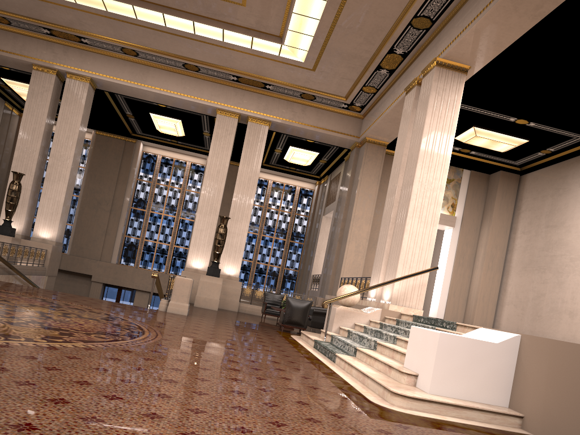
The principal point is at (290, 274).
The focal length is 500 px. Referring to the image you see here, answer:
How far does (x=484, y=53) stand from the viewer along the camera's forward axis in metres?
9.95

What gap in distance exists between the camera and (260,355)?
685cm

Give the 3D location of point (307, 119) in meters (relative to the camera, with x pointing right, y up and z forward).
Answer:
(0.59, 5.12, 16.49)

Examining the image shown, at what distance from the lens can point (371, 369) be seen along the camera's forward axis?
644 cm

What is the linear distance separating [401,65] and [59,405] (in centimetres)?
1243

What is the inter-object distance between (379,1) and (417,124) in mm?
2674

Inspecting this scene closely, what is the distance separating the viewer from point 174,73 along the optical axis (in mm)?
15924

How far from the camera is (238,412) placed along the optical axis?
359cm

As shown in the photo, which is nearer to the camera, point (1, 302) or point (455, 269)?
point (1, 302)

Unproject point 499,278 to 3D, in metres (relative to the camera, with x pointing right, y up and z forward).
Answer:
(7.04, -0.12, 16.79)

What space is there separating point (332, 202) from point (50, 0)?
11640mm

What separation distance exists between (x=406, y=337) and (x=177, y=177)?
17894mm

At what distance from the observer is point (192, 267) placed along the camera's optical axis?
16102 millimetres

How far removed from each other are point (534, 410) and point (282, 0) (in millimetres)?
10301

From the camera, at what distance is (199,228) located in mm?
16150

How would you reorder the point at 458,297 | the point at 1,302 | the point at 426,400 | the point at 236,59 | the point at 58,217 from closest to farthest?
the point at 426,400 → the point at 1,302 → the point at 236,59 → the point at 58,217 → the point at 458,297

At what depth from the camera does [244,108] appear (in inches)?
638

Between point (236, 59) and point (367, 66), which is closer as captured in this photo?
point (367, 66)

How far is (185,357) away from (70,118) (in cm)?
1302

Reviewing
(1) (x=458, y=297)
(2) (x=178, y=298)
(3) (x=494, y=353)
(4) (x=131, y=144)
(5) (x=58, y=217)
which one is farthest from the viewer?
(4) (x=131, y=144)

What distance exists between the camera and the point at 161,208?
2317 cm

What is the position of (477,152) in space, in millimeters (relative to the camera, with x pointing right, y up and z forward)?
(6011, 3928, 15976)

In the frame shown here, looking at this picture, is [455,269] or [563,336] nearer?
[563,336]
